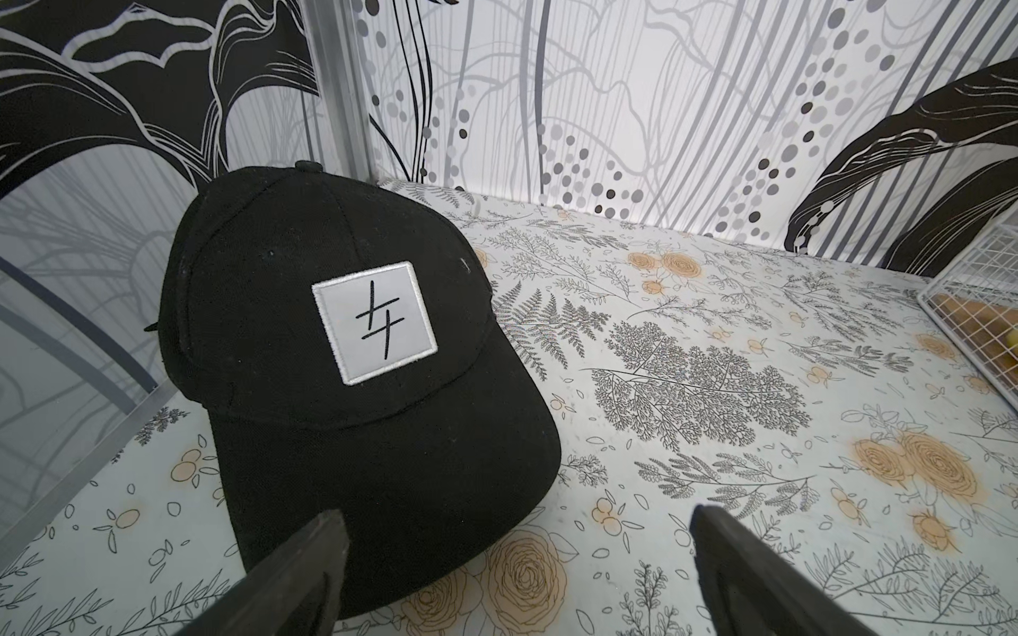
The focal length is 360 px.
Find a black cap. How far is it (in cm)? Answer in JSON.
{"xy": [373, 403], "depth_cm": 18.0}
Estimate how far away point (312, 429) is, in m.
0.175
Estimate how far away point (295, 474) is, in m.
0.168
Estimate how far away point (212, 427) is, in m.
0.186
